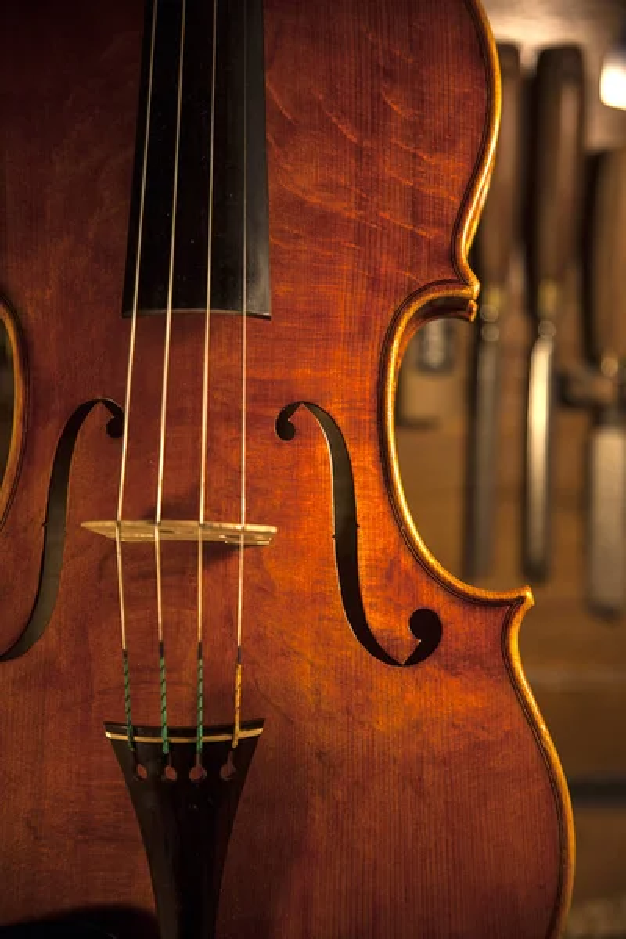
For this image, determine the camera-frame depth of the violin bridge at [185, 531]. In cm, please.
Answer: 36.0 centimeters
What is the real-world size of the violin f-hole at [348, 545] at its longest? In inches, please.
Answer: 3.2 inches
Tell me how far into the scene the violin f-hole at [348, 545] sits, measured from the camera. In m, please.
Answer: 0.385 meters
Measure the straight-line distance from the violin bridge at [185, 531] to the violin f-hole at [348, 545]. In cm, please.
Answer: 5.1 centimeters
